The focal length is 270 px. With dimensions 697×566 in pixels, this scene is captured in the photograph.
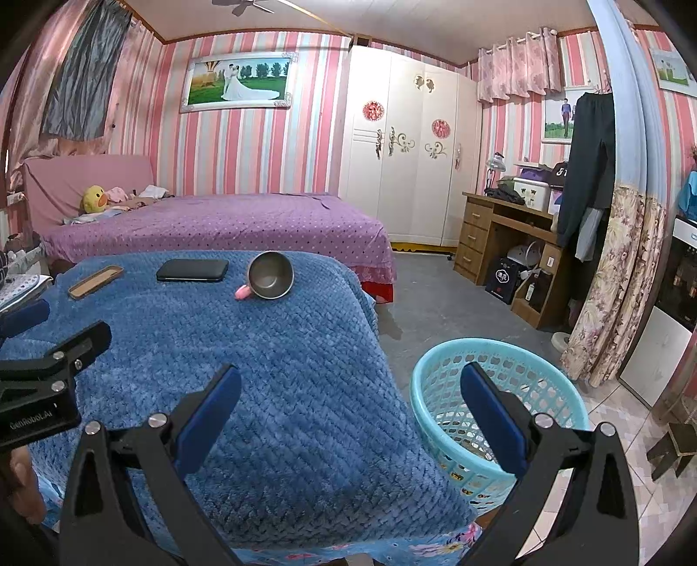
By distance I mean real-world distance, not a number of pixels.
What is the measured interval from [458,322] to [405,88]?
229.9 centimetres

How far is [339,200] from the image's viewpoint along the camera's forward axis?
2.111 metres

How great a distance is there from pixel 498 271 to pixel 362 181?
1.468m

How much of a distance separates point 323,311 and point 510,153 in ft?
9.116

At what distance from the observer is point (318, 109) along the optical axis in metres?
2.561

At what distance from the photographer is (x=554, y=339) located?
1.251 metres

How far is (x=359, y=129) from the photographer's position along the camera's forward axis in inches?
87.45

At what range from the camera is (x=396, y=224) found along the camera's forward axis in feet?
8.756

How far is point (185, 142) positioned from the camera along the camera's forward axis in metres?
2.340

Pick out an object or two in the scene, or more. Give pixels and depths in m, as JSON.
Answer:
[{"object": "turquoise plastic basket", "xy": [539, 386], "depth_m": 0.315}, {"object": "blue-covered table", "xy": [262, 370], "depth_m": 0.277}]

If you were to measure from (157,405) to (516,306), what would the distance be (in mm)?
1981

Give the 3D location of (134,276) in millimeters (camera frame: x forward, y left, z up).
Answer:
(439, 458, 21)

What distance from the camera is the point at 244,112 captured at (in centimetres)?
238.1

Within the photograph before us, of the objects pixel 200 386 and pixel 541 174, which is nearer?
pixel 200 386

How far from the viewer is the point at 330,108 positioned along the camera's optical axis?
8.472 ft

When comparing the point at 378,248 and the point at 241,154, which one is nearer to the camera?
the point at 378,248

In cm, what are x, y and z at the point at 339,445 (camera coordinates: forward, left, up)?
(20.5, 0.9, -13.9)

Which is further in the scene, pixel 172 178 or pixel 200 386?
pixel 172 178
